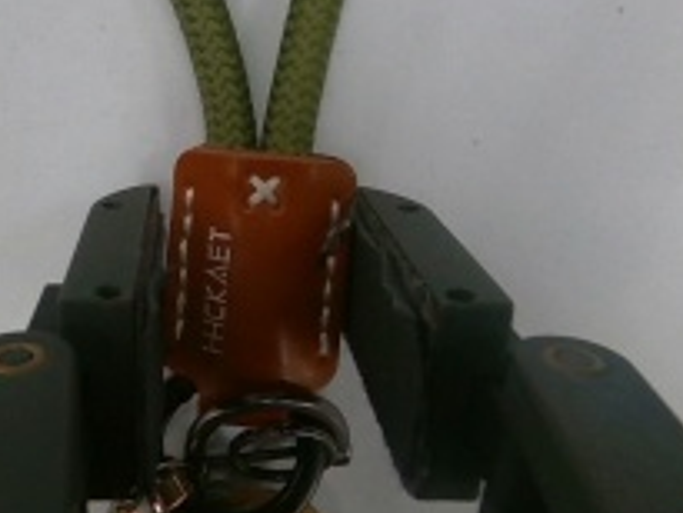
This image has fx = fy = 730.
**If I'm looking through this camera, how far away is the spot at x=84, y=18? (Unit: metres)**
0.099 metres.

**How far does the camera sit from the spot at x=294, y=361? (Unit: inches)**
3.7 inches.

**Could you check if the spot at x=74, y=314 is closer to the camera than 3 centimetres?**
No.

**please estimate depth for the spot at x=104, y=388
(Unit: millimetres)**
73 millimetres.

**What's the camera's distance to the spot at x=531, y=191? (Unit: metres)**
0.117 metres.

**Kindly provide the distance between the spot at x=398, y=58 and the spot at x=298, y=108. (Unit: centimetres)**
2.5 centimetres.

